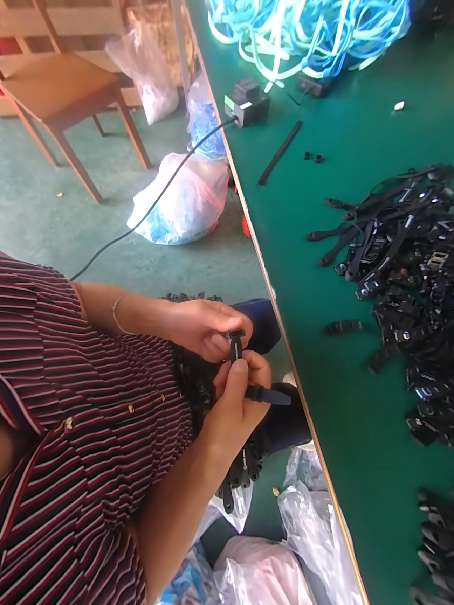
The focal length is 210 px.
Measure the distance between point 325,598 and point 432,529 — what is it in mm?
582

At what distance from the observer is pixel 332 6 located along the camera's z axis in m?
0.50

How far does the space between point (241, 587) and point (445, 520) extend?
635 millimetres

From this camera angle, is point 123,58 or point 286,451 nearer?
point 286,451

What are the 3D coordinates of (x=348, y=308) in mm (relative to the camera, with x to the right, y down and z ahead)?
(210, 10, 366)

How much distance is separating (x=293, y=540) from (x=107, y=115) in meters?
2.47

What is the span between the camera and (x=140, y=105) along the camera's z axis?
1514 mm

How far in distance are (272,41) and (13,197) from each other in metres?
1.61

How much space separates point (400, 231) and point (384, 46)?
1.535 ft

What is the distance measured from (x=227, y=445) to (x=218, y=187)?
1162 millimetres

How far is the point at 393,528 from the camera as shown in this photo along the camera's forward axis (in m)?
0.28

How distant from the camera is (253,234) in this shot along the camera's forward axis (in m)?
0.40

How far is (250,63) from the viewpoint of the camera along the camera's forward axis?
1.814 feet

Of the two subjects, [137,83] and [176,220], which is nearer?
[176,220]

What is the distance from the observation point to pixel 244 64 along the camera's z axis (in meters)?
0.56

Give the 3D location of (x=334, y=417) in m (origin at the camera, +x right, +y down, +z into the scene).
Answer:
(0.179, 0.192, 0.351)

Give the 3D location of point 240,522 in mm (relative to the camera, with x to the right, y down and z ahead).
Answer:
(27, 425, 408)

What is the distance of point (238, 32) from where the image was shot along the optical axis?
549mm

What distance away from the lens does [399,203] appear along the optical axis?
416 millimetres

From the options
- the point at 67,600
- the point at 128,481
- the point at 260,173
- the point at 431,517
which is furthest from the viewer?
the point at 260,173

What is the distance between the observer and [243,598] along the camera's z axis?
0.56m

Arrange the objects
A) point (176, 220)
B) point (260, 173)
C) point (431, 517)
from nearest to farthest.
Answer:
point (431, 517) < point (260, 173) < point (176, 220)

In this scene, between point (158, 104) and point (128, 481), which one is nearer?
point (128, 481)
